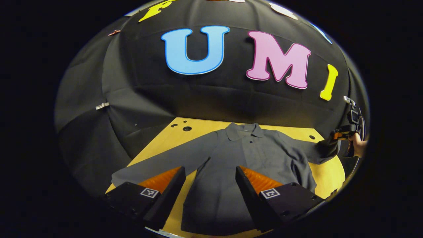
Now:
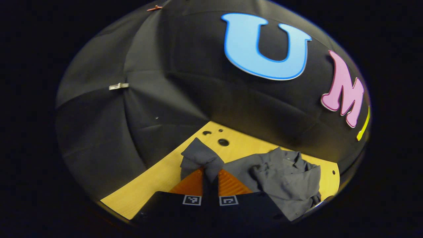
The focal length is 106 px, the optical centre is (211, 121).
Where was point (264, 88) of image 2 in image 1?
[199, 81]
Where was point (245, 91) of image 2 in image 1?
[188, 87]
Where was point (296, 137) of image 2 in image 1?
[244, 109]
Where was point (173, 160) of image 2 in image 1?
[153, 148]
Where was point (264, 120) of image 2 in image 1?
[210, 104]
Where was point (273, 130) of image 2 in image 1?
[222, 110]
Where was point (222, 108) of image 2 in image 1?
[179, 104]
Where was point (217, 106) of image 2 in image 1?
[175, 103]
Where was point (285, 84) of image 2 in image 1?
[213, 73]
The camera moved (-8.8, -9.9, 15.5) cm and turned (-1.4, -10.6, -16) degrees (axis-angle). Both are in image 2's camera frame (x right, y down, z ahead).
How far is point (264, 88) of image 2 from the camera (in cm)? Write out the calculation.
Match in image 1: (199, 81)
Lens distortion: too large to triangulate
Estimated depth ≈ 32.4 cm
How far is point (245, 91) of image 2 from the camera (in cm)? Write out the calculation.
Match in image 1: (188, 87)
Lens distortion: too large to triangulate
Estimated depth ≈ 36.7 cm
